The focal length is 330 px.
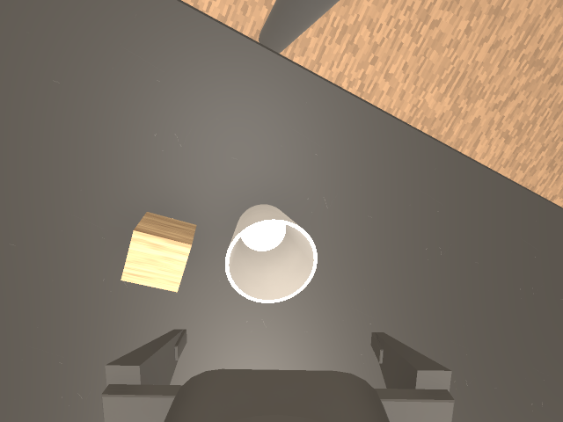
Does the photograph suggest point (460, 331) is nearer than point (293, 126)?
No

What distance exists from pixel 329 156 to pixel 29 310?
34.0cm

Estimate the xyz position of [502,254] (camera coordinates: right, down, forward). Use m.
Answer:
(0.271, 0.053, 0.402)

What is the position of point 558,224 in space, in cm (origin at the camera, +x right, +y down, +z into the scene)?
(33.8, 1.7, 40.0)

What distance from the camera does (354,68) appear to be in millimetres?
1139

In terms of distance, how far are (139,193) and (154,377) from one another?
217mm

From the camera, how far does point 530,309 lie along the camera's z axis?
17.29 inches

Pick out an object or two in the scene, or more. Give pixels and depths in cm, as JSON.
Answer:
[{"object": "block", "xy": [158, 251], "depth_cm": 28.2}, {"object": "cup", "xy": [269, 256], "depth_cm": 33.7}]

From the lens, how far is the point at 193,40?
278 millimetres

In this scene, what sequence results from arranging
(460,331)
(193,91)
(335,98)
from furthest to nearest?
(460,331) > (335,98) > (193,91)

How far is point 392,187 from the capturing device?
0.35 m

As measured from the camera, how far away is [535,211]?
389 mm

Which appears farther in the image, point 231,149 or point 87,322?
point 87,322

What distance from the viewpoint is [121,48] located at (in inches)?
10.69

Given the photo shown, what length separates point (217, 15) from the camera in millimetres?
1025

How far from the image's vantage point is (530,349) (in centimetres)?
46.4

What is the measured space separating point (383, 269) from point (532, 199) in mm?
193

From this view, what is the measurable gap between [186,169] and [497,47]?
1.36 metres
